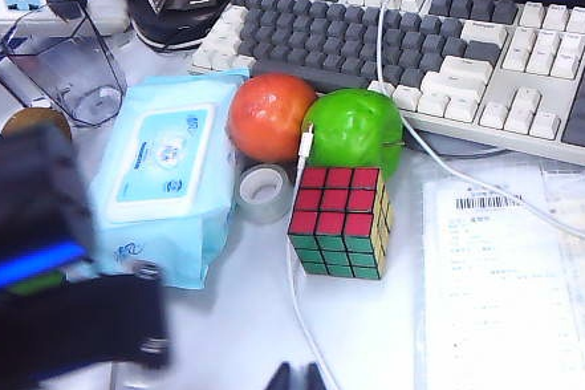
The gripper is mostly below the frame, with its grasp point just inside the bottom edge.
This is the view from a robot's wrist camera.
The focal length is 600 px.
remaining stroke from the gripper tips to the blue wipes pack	33.4 cm
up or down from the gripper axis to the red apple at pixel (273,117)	down
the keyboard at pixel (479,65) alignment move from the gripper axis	right 10.4 cm / down 12.8 cm
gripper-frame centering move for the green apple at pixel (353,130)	right 0.2 cm / down 14.3 cm
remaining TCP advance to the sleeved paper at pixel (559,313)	20.8 cm
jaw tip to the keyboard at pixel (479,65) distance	42.7 cm
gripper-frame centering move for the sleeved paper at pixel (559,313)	right 13.4 cm / down 21.3 cm
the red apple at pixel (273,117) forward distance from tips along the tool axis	35.0 cm
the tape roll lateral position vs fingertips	left 7.2 cm
